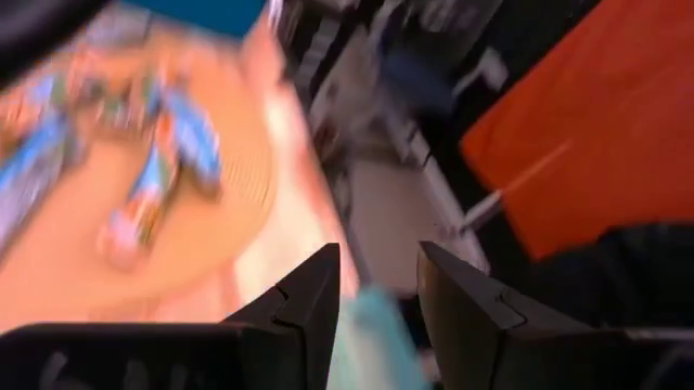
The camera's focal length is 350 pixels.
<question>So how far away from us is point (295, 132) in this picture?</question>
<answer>Approximately 0.468 m.</answer>
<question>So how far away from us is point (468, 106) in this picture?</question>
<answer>Approximately 2.045 m.</answer>
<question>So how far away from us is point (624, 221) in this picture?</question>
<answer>Approximately 1.438 m.</answer>
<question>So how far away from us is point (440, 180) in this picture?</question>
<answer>Approximately 2.231 m.</answer>
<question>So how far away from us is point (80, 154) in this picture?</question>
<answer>Approximately 0.287 m.</answer>
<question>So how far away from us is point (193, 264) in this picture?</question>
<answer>Approximately 0.293 m.</answer>
